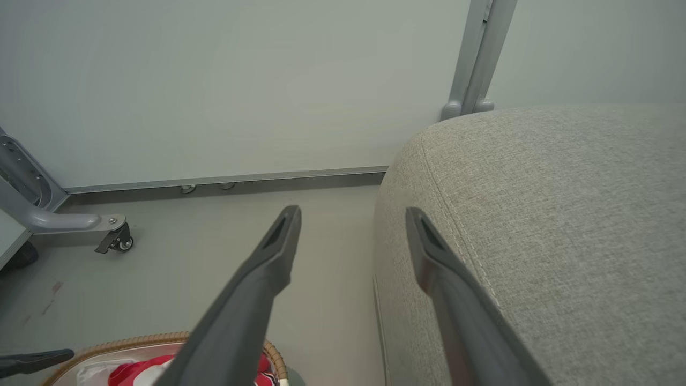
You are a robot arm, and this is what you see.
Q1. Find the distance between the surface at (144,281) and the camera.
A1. About 530 millimetres.

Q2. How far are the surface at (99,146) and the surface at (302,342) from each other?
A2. Around 601 millimetres.

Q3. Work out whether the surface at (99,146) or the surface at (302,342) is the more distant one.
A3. The surface at (99,146), it's more distant.

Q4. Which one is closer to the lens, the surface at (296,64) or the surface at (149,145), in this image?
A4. The nearer one is the surface at (296,64).

